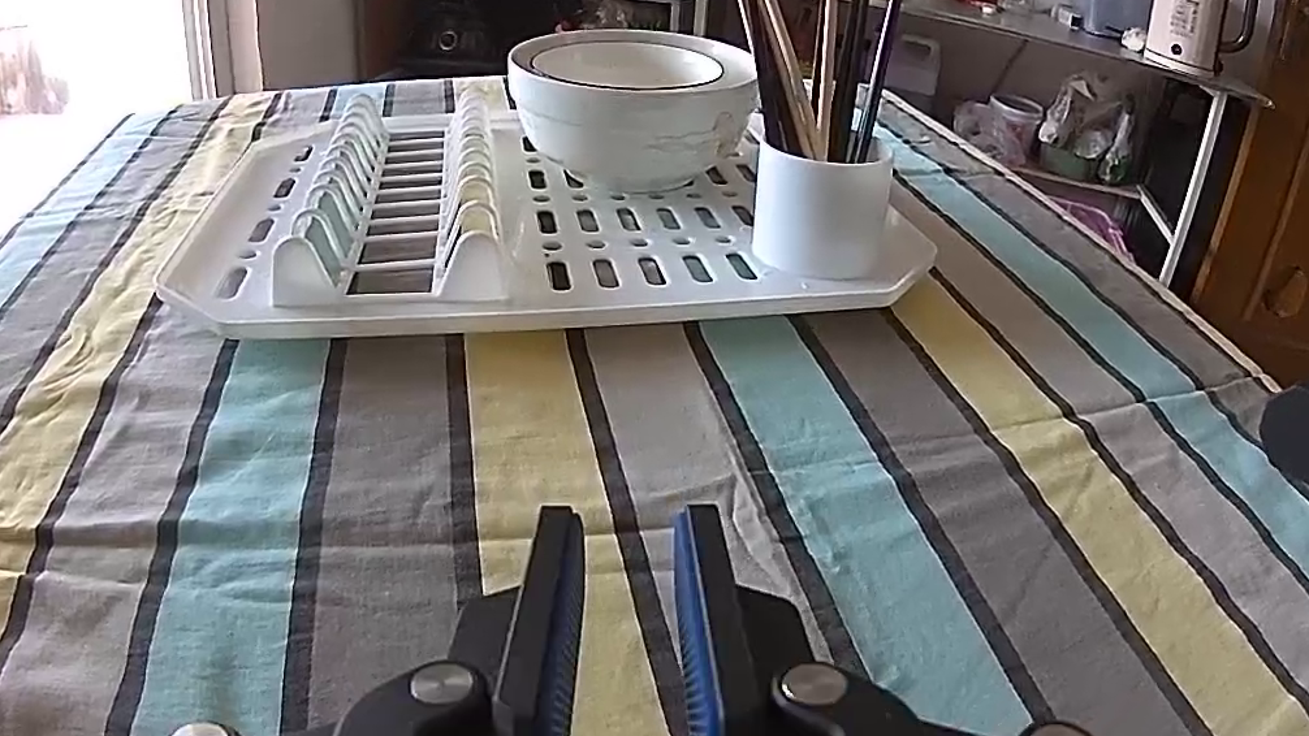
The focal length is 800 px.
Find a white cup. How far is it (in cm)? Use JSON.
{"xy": [815, 215], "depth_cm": 37.2}
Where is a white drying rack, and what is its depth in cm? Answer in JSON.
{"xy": [367, 220], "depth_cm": 42.6}
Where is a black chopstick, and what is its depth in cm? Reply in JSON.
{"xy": [888, 33], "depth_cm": 38.9}
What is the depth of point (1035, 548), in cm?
25.2
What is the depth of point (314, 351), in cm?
32.7
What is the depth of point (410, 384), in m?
0.312
